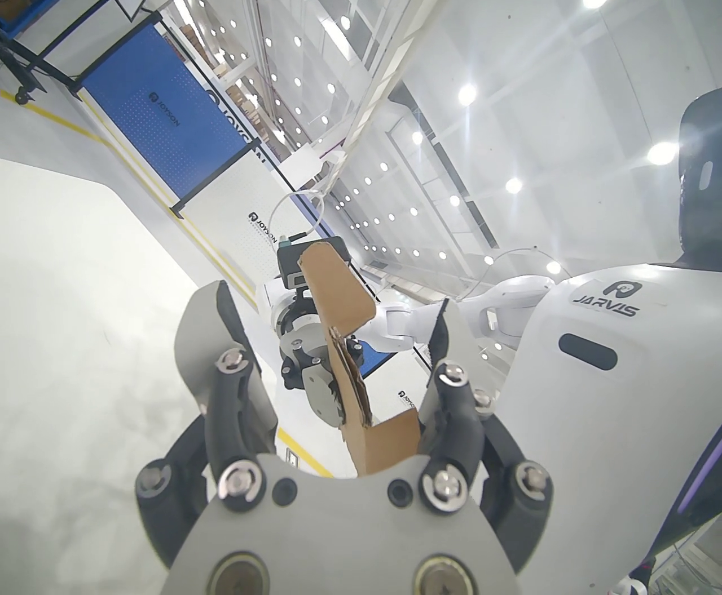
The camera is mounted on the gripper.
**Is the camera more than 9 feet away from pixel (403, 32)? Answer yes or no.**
Yes.

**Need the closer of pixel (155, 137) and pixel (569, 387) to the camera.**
Pixel (569, 387).

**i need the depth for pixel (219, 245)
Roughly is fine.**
~10 feet.

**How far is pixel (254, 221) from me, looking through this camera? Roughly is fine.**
~10 feet.

